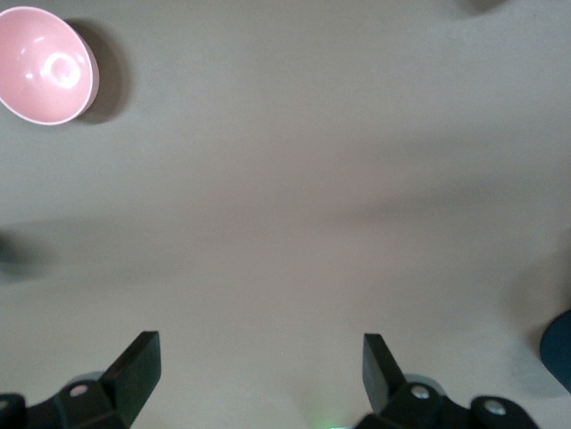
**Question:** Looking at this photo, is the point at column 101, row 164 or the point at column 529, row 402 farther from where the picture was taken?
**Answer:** The point at column 529, row 402.

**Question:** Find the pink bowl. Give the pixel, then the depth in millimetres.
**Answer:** column 45, row 65, 463 mm

